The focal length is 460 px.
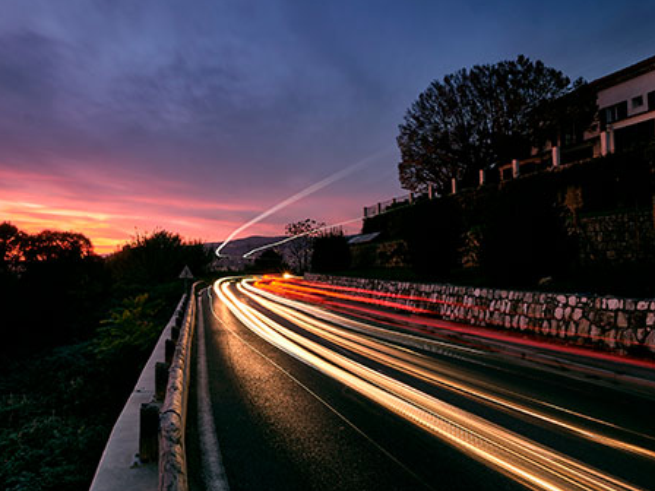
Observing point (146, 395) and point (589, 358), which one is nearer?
point (146, 395)

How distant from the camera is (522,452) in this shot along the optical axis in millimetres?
5529

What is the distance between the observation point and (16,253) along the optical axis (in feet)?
103

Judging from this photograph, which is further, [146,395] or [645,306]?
[645,306]

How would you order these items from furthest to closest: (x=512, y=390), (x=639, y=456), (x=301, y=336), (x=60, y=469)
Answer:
(x=301, y=336) → (x=512, y=390) → (x=60, y=469) → (x=639, y=456)

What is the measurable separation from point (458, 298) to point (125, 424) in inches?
579

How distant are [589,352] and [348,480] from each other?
9.49 meters

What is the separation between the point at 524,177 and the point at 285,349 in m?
31.5

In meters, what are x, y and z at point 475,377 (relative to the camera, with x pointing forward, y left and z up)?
(9.44, -2.83, -2.55)

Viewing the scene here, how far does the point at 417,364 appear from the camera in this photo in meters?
10.6

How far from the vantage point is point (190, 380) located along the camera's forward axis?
914 centimetres

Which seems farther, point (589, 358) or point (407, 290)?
point (407, 290)

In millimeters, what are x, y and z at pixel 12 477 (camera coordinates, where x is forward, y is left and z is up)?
(6950, 4915, -3602)

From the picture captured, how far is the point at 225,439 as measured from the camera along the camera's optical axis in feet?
19.3

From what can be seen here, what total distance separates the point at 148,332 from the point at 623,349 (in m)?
14.2

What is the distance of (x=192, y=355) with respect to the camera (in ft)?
38.5

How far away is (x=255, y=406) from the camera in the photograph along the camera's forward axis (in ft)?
23.9

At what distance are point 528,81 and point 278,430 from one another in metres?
50.2

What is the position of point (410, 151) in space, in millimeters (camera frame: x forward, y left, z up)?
(54005, -9251, 10893)

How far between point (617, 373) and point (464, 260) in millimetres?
23488

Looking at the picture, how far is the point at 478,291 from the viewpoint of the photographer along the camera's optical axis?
17.3 m

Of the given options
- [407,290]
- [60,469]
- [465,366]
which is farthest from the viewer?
[407,290]

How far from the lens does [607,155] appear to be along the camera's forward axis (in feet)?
96.6
